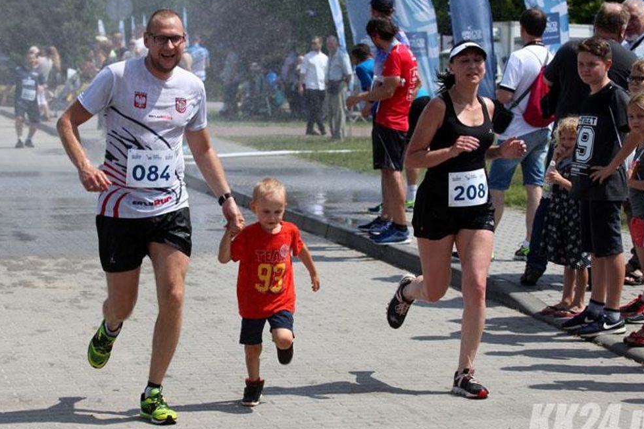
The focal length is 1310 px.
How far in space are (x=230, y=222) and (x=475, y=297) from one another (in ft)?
4.42

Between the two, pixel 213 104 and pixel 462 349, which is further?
pixel 213 104

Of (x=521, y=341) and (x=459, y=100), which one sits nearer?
(x=459, y=100)

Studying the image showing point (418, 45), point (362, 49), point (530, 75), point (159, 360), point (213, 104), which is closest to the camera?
point (159, 360)

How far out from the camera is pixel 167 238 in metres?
6.17

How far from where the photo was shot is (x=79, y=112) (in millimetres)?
6208

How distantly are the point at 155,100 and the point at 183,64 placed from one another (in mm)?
16000

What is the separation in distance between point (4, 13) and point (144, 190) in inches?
2035

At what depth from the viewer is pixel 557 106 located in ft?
30.1

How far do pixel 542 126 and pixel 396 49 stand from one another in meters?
1.73

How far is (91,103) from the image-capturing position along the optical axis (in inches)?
241

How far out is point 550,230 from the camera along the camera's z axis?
891 centimetres

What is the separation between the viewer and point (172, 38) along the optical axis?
609cm

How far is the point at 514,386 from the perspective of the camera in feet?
22.7

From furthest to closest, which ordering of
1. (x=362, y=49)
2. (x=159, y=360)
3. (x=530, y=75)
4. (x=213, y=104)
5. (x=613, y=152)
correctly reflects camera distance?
1. (x=213, y=104)
2. (x=362, y=49)
3. (x=530, y=75)
4. (x=613, y=152)
5. (x=159, y=360)

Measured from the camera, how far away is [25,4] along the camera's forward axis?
53.6 meters

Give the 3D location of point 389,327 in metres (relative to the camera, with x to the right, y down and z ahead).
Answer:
(0.44, 0.74, 8.58)

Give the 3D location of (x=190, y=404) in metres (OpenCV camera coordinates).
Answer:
(-0.65, 0.94, 6.47)

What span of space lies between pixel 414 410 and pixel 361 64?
8830 millimetres

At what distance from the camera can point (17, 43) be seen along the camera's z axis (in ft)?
175

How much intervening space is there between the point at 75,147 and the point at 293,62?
95.8ft

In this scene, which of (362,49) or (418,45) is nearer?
(362,49)

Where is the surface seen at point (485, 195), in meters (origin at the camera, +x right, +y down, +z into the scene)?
(0.86, -0.10, 6.89)
